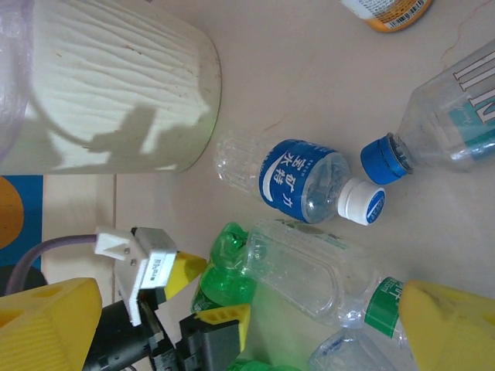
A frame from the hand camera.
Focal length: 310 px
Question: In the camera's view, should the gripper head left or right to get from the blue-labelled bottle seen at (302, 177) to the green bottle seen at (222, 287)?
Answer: left

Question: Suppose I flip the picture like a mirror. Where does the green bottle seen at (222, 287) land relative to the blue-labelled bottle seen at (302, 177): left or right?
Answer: right

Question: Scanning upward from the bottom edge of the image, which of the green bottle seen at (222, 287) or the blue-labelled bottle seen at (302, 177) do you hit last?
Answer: the blue-labelled bottle

